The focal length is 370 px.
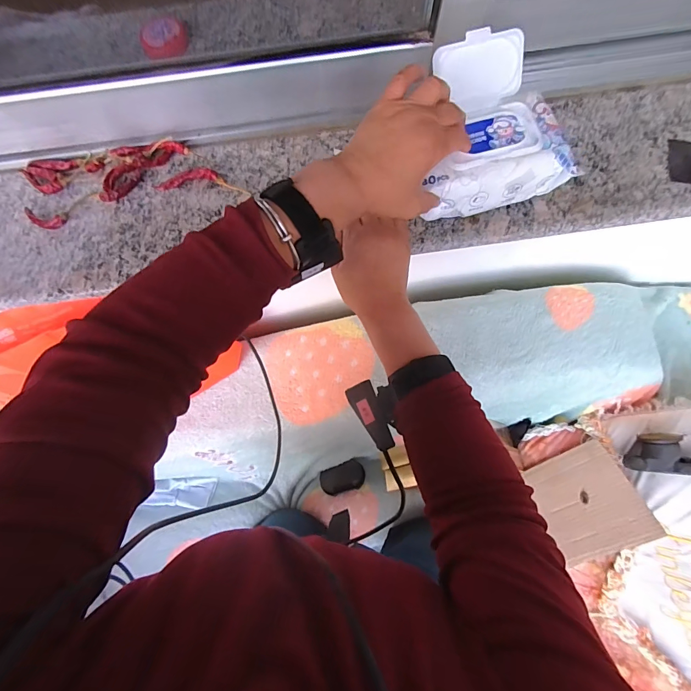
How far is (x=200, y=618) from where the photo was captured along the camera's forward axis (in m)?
0.19

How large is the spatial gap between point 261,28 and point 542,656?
0.70 metres

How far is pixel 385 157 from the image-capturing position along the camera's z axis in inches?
11.74

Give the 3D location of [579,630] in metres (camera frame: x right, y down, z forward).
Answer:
(0.129, 0.158, 0.204)

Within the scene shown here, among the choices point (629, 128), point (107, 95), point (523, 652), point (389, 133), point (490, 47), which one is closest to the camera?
point (523, 652)

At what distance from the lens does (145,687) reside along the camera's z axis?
151 millimetres

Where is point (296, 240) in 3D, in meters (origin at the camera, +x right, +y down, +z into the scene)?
(-0.037, -0.079, 0.276)

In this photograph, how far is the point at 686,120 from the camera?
439 millimetres

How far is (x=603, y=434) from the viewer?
2.113 feet

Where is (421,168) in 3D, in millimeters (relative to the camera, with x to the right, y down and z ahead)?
(64, -149, 312)

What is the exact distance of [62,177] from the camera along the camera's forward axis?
17.19 inches

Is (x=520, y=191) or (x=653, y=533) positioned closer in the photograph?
(x=520, y=191)

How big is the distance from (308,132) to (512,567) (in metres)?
0.48

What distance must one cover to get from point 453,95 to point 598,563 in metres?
0.73

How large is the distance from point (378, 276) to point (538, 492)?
55.9 cm

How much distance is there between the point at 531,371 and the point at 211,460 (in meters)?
0.62

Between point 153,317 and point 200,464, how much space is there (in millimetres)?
616

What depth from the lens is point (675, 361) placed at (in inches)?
28.19

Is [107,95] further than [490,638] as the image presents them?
Yes

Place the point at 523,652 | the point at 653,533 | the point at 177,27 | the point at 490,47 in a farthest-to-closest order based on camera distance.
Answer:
the point at 653,533 > the point at 177,27 > the point at 490,47 > the point at 523,652

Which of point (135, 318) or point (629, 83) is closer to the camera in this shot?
point (135, 318)

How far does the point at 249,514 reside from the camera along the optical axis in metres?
0.89

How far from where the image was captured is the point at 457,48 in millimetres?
348
